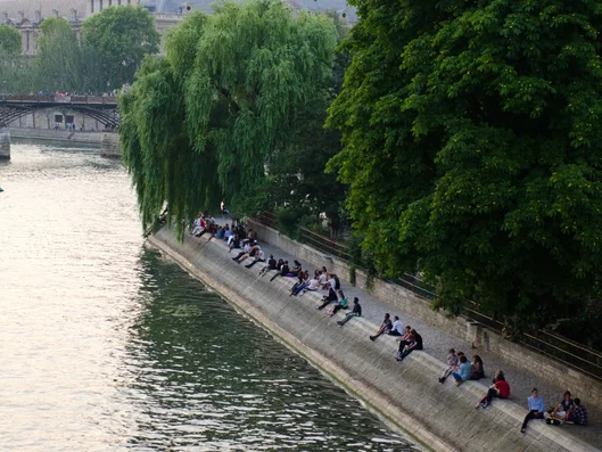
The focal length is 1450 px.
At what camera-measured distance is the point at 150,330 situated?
48284mm

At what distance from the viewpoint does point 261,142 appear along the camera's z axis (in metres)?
62.0

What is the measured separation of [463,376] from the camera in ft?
116

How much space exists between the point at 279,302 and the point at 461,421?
17364mm

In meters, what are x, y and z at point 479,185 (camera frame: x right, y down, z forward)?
(3.71, -0.85, 30.07)

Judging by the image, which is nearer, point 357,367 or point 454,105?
point 454,105

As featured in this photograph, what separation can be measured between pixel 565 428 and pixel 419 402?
230 inches

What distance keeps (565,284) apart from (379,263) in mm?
4917

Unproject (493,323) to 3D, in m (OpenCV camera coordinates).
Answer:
(5.23, 2.66, 39.41)

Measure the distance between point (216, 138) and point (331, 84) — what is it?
5.44 m

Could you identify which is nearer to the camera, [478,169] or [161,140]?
[478,169]

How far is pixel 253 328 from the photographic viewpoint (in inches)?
1966

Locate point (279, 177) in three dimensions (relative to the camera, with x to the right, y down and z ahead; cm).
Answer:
(-88, -199, 5890)

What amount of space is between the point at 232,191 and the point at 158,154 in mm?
3714

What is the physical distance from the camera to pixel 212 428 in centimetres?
3558

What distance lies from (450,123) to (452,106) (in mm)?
694

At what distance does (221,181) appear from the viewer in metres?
62.1

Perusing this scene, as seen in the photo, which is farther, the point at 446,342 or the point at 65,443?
the point at 446,342

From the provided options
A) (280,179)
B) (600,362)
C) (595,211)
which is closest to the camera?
(595,211)

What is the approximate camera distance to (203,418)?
36.5 meters

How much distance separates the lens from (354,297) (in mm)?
47511

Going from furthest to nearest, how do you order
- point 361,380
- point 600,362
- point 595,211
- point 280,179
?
point 280,179 > point 361,380 > point 600,362 > point 595,211

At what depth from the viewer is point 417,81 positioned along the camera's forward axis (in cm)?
3214
